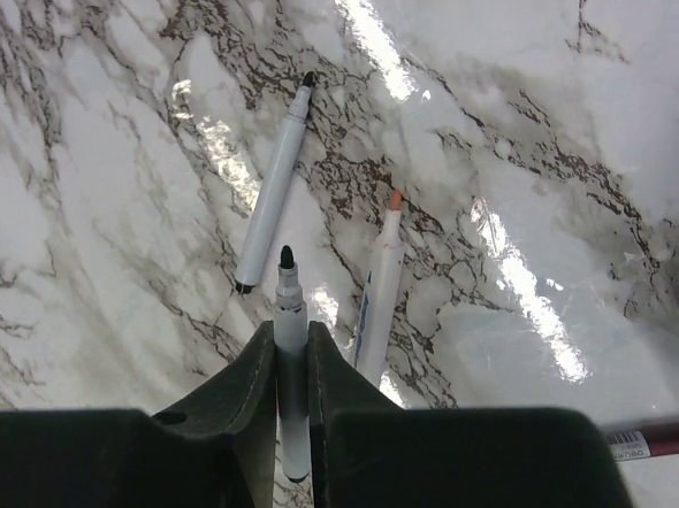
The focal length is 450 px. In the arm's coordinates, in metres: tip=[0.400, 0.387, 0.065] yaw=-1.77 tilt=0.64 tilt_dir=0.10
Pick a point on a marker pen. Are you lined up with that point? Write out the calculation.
Marker pen: pixel (276, 183)
Going straight down, the gripper lands at: (319, 294)
Offset right in the image ≈ -0.015 m
Offset up in the image ≈ 0.046 m
Image right, in the arm's axes = (cos(yaw), sin(yaw)) = (cos(-1.77), sin(-1.77)) = (-0.198, -0.980)
Image up, in the arm's axes = (-sin(yaw), cos(yaw)) = (0.980, -0.198)
Move = offset right · image right + offset up · image up = -0.015 · (-0.198, -0.980) + 0.046 · (0.980, -0.198) = (0.048, 0.006) m
New position = tip + move = (0.400, 0.387) + (0.048, 0.006) = (0.448, 0.393) m
Distance to move = √(0.048² + 0.006²) = 0.048 m
Lined up (within 0.02 m)? 0.048 ≥ 0.02, so no
